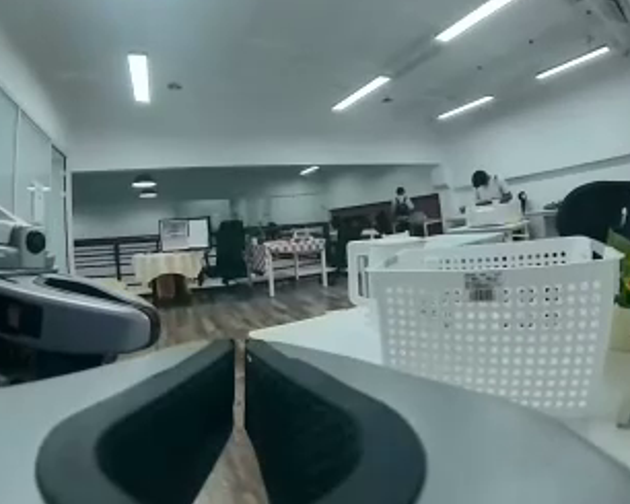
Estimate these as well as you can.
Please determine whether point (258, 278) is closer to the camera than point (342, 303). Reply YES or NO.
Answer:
NO
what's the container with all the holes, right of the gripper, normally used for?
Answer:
Holding or carrying loose items
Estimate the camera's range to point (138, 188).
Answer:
~5.07 metres
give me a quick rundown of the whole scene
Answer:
It's a large indoor room with strip lights on the ceiling and a wood-look floor, seen from just behind a gripper. A white perforated plastic basket sits on a white table to the right, with part of another machine on the left. Further back there are tables with cloths on them, and two people near the right side.
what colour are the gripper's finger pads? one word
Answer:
Black
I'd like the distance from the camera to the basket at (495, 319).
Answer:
~0.41 metres
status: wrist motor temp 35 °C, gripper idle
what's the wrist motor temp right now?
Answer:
The wrist motor is at 35 °C.
